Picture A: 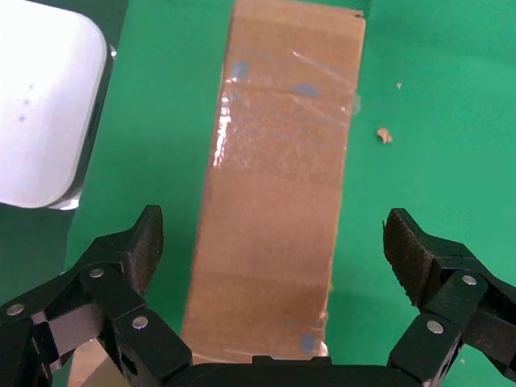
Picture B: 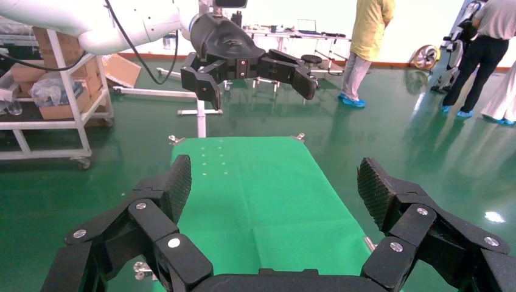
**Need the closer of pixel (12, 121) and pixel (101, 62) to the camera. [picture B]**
Pixel (12, 121)

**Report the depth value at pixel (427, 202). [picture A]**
0.397 meters

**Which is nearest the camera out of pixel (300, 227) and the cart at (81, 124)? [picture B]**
Pixel (300, 227)

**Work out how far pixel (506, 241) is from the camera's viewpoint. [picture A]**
0.390 meters

